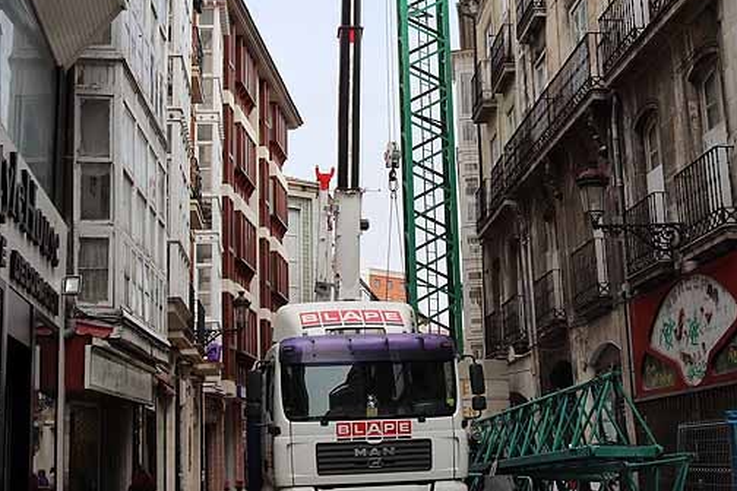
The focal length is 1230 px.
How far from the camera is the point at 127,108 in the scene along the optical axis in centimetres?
1832

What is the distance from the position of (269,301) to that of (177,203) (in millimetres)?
26573

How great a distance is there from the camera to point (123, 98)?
17856mm

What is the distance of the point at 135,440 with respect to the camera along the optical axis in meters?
21.3

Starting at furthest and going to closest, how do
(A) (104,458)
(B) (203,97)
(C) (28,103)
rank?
(B) (203,97), (A) (104,458), (C) (28,103)

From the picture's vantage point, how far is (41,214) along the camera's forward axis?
1281 cm

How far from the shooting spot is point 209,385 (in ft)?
130

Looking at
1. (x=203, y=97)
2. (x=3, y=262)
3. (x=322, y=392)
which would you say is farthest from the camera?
(x=203, y=97)

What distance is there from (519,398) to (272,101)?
28172mm

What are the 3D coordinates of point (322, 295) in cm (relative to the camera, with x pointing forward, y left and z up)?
(2753, 101, -111)

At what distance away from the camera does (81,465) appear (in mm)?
18261

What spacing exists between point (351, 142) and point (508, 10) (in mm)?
10390

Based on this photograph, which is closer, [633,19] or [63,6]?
[63,6]

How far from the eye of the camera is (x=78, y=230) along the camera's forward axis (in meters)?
17.6

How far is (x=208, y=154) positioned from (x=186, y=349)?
9998 mm

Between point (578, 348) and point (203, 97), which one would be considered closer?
point (578, 348)

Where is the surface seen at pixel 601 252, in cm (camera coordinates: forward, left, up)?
(2277, -435, -12)

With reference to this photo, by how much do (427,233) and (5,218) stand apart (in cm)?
2707

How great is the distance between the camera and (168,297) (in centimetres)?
2545

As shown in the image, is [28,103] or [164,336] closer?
[28,103]

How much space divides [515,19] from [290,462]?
18707 mm

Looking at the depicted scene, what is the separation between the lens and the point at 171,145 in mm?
26272

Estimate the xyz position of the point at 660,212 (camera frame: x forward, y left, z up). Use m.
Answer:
(20.04, -4.81, 0.54)
